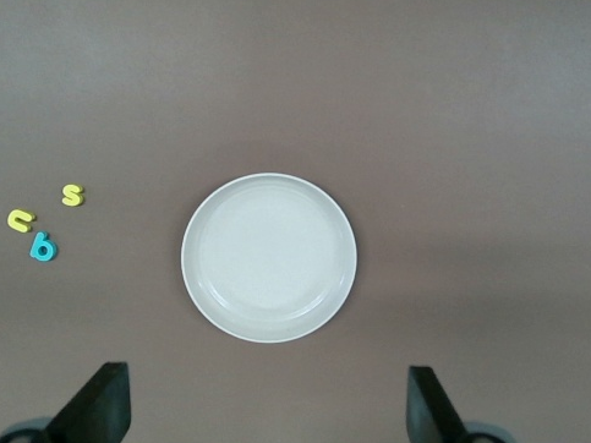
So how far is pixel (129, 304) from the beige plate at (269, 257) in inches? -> ~7.0 inches
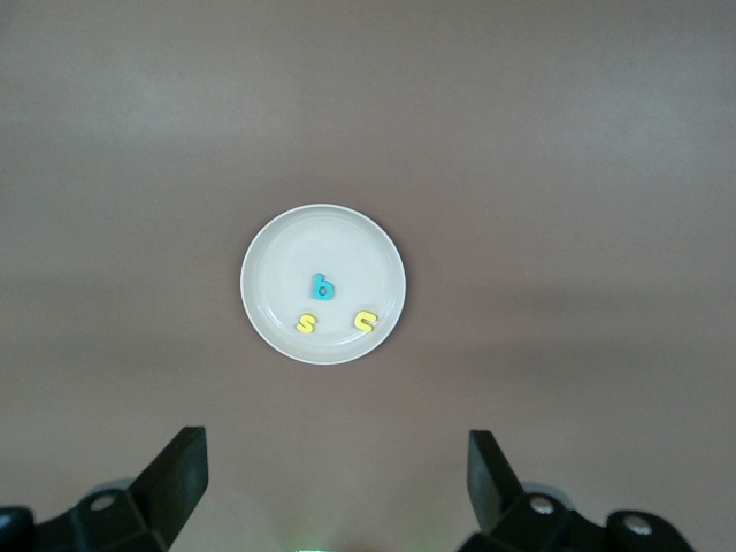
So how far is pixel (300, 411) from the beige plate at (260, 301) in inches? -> ~6.4 inches
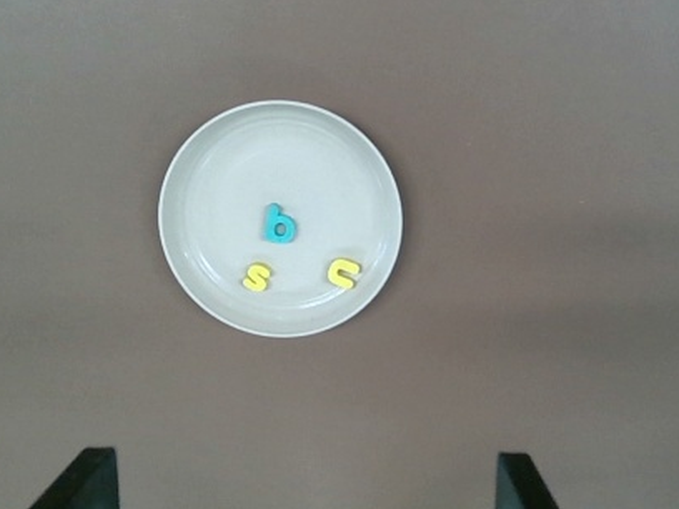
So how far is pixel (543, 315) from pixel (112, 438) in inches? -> ~16.4 inches
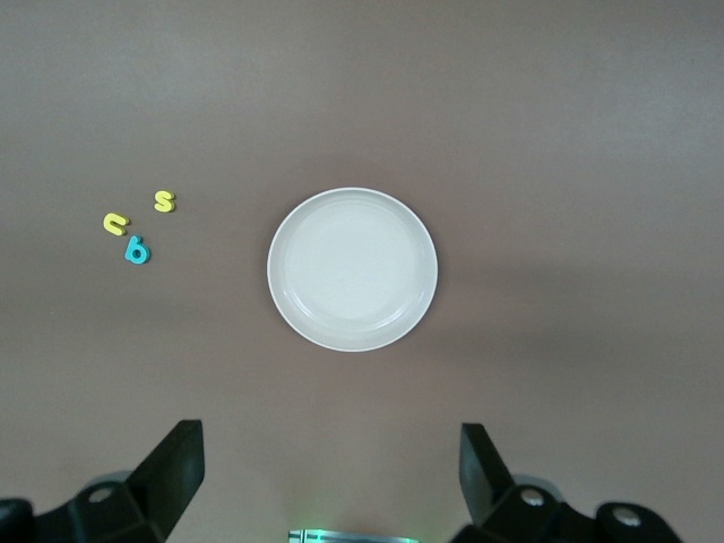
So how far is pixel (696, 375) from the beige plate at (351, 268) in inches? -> ~18.5 inches
